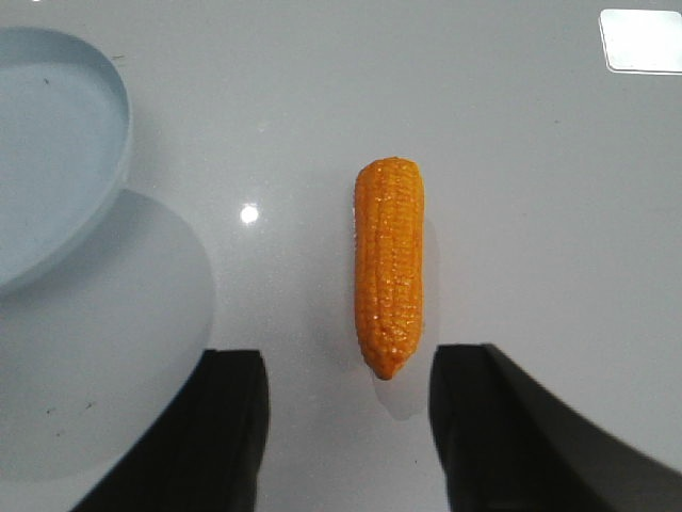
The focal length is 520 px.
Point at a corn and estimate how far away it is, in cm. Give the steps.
Location: (389, 187)
Endpoints: (389, 158), (389, 378)
Span in pixels = 378 - 158 = 220 px
Real span ≈ 13.2 cm
Distance = focal length × real span / span in pixels = 520 × 13.2 / 220 = 31.2 cm
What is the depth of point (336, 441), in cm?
29.3
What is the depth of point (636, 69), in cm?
40.8
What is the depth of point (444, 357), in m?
0.107
